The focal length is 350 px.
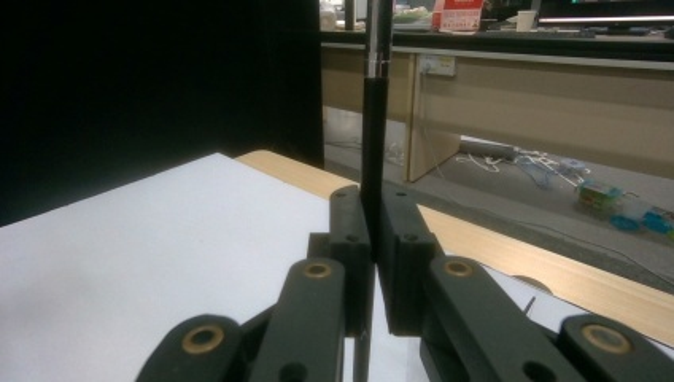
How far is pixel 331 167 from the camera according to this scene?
2142 millimetres

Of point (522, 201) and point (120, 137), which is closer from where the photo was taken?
point (120, 137)

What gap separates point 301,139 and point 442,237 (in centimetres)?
110.2

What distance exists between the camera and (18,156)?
71.8 cm

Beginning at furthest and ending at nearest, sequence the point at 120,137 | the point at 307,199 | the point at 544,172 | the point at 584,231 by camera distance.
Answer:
the point at 544,172
the point at 584,231
the point at 120,137
the point at 307,199

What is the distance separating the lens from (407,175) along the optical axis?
189.5 centimetres

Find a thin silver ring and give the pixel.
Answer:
[377, 61]

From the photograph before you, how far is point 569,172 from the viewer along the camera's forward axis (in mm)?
1918

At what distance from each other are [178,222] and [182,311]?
16.9 centimetres

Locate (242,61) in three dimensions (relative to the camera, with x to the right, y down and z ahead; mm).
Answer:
(-311, -427, 1136)

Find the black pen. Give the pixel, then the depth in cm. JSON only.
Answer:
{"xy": [374, 120], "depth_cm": 9.0}

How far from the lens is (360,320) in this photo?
84 mm

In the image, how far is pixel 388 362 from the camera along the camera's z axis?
0.827 feet

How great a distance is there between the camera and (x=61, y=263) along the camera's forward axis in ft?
1.266

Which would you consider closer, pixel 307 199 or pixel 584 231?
pixel 307 199

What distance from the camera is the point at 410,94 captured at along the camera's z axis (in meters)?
1.688

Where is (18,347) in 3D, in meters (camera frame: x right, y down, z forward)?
(-0.268, 0.132, 0.290)

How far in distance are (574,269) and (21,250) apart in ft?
2.058

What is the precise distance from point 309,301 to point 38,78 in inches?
36.72
